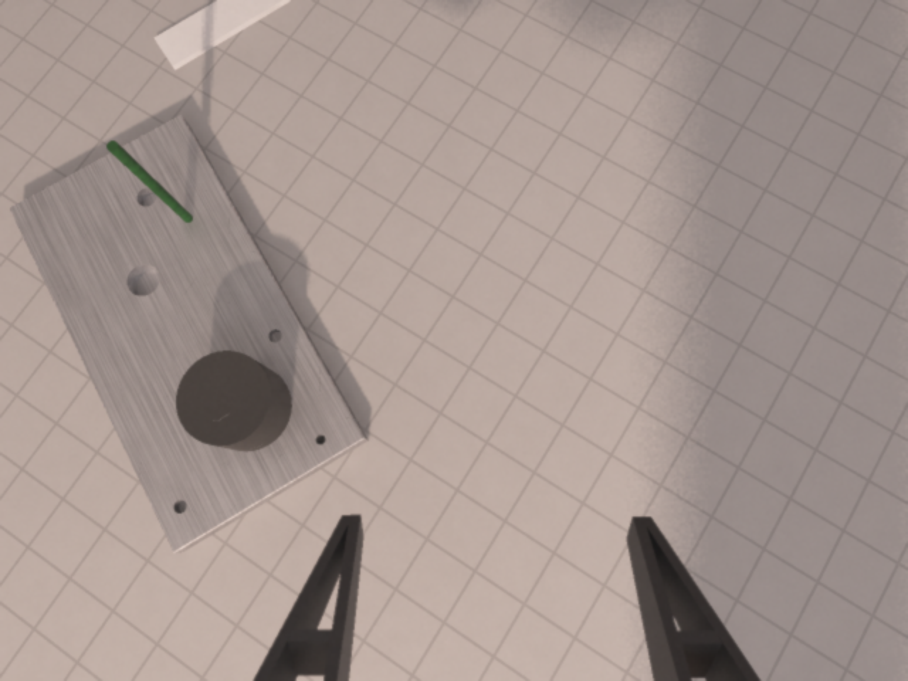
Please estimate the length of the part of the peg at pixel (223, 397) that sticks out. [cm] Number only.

2.9

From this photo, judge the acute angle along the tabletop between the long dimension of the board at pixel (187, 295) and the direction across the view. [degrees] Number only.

59

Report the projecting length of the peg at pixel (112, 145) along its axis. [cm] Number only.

6.3

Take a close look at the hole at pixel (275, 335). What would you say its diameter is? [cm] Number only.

0.6

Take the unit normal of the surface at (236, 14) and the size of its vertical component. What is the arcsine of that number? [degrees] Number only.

90

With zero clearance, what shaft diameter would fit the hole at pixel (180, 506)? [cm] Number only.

0.5

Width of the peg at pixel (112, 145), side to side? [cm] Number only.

0.4

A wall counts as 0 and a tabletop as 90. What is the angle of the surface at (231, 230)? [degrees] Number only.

90

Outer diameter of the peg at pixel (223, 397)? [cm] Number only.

3.5

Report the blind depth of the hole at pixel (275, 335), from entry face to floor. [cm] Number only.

0.4

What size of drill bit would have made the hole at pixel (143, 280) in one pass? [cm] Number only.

1.4

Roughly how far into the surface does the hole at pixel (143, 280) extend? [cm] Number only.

0.8

